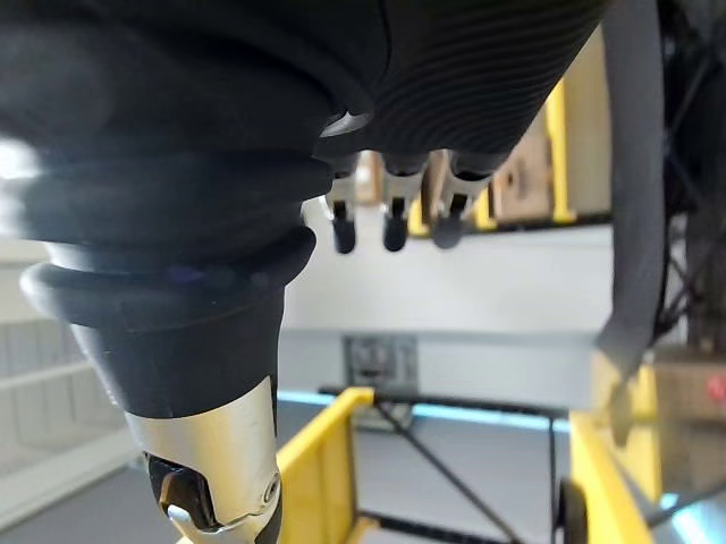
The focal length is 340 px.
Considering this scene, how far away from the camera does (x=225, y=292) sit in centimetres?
5.6

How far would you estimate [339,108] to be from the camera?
0.062 metres

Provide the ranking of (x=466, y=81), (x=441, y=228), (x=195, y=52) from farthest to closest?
1. (x=441, y=228)
2. (x=466, y=81)
3. (x=195, y=52)

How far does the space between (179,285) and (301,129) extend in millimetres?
32

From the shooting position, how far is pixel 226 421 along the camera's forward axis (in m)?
0.076

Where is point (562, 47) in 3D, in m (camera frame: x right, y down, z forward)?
(0.035, -0.041, 0.058)

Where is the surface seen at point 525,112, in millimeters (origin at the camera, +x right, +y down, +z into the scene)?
(37, -38, 74)

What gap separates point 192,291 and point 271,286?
0.014m

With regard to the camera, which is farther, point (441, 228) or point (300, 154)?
point (441, 228)

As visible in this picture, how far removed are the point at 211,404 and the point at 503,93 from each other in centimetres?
8.5

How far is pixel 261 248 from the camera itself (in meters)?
0.061

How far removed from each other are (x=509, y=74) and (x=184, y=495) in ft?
0.358

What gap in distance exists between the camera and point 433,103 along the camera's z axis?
0.069 m

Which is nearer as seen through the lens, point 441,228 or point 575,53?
point 575,53

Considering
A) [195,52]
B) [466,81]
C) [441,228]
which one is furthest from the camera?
[441,228]

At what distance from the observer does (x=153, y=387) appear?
63 millimetres

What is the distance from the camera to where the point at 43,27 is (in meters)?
0.035

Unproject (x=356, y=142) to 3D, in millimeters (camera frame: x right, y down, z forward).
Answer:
(0, -36, 85)

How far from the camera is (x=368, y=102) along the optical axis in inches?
2.48

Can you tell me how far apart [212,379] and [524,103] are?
8.5 cm

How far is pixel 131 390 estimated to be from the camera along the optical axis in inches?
2.50
